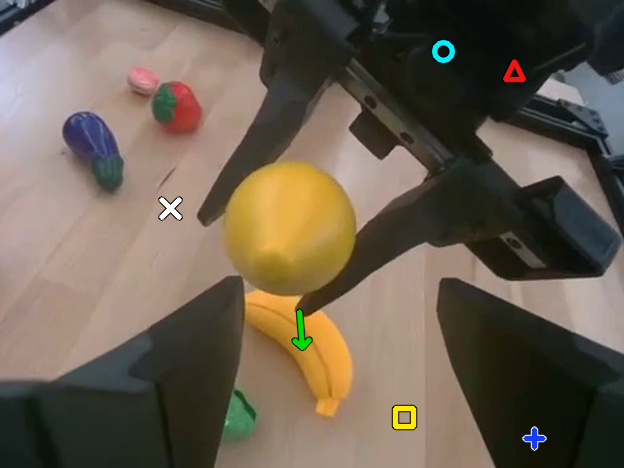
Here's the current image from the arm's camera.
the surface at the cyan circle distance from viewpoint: 0.145 metres
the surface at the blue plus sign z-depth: 0.071 metres
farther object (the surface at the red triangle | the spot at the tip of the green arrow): the spot at the tip of the green arrow
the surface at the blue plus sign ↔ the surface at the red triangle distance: 0.120 metres
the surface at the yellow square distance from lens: 0.289 metres
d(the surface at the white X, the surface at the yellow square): 0.237 metres
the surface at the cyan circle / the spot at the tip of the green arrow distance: 0.195 metres
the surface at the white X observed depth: 0.342 metres
